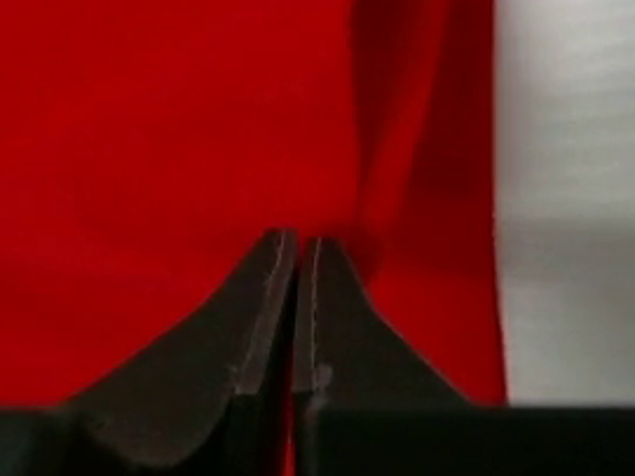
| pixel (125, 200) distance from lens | 23.8 cm. |
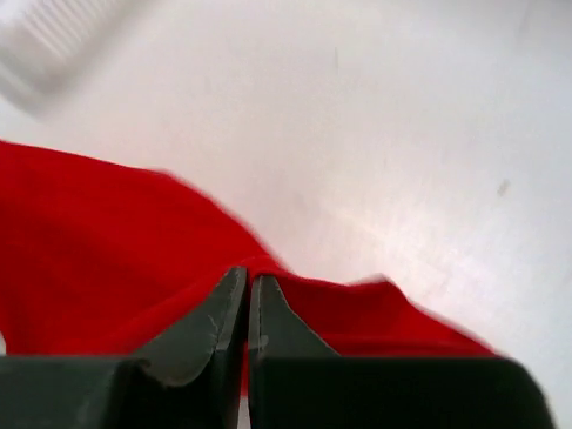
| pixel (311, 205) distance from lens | 45.5 cm. |
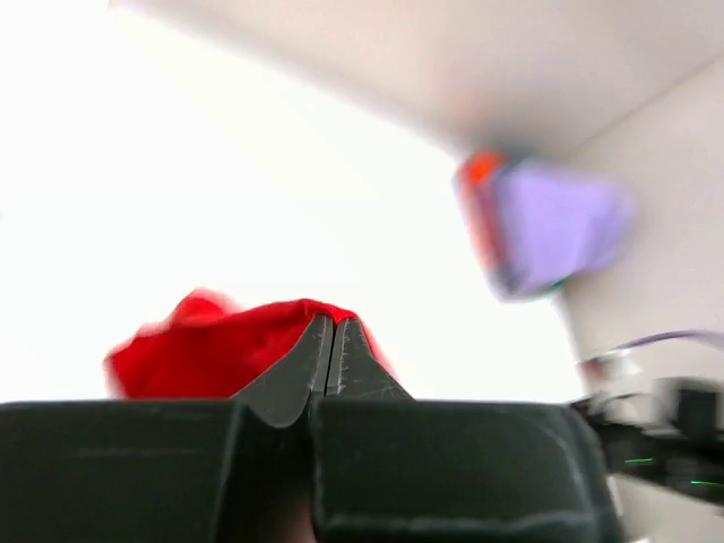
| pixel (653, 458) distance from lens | 46.3 cm. |
